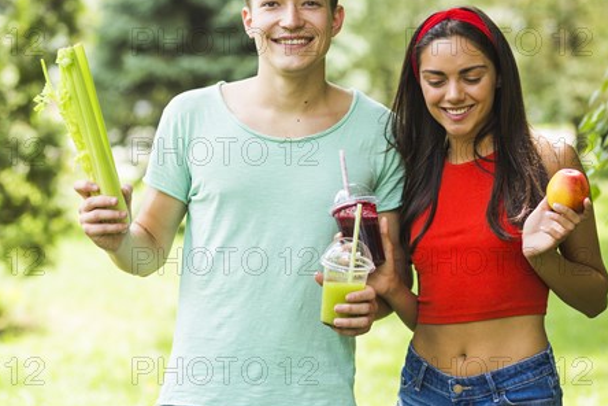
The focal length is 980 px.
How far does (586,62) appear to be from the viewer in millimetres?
25946

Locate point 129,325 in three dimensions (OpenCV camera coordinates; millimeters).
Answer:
(-1862, 1308, 10455)

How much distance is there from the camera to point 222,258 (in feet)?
9.83

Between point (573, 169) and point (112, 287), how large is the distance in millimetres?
10227

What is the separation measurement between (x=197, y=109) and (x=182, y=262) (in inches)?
19.5

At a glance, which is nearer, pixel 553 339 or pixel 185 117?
pixel 185 117

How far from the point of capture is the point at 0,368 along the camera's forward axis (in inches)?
326

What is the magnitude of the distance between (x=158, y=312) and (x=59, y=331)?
4.61ft

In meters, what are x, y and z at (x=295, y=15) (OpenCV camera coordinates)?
(-0.03, -0.58, 3.04)

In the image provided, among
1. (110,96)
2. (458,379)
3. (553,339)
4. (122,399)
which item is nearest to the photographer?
(458,379)

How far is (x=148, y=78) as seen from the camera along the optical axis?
664 inches

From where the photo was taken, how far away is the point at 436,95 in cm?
315

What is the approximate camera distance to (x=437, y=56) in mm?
3144

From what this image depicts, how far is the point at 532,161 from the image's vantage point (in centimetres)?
314

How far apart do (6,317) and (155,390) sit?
10.6 feet

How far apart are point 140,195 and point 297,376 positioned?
546 inches

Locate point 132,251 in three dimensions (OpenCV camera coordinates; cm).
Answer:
(-53, 15, 304)

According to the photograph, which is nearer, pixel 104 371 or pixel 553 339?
pixel 104 371

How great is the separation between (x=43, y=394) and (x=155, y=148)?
4.88m

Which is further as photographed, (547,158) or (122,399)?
(122,399)

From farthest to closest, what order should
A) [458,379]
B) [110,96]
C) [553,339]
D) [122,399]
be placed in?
[110,96]
[553,339]
[122,399]
[458,379]

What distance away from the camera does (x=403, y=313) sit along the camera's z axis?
314cm

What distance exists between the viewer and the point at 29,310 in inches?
419
